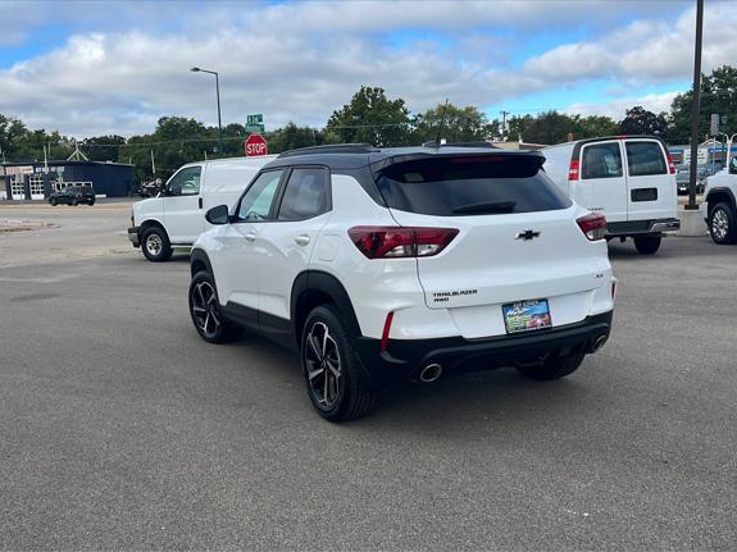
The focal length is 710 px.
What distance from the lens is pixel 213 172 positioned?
1457cm

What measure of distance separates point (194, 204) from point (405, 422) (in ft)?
36.3

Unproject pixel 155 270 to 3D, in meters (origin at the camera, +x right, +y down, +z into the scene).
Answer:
(-4.13, -0.10, 13.72)

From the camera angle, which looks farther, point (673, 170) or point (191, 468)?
point (673, 170)

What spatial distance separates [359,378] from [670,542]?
198 cm

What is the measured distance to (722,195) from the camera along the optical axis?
45.9 ft

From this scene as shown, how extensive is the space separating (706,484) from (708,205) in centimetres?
1217

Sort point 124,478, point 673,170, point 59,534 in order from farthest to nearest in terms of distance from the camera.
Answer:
1. point 673,170
2. point 124,478
3. point 59,534

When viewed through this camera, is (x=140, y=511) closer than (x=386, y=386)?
Yes

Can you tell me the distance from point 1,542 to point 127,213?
4127cm

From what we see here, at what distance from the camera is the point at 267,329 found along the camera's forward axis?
5.73 m

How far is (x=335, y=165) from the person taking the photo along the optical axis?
4955mm

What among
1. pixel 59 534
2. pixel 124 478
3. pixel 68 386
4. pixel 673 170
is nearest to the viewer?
pixel 59 534

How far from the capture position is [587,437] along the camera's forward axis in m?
4.46

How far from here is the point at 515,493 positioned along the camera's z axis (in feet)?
12.1

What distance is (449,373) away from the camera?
4.29 metres

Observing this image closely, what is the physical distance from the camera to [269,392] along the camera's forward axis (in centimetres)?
560

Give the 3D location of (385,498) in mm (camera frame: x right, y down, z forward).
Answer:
(86, 1161, 3693)

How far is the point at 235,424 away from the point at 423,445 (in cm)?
135

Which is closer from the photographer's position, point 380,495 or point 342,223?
point 380,495

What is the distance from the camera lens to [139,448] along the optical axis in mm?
4483

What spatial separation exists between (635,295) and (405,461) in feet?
20.0

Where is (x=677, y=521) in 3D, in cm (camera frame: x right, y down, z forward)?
(146, 116, 338)
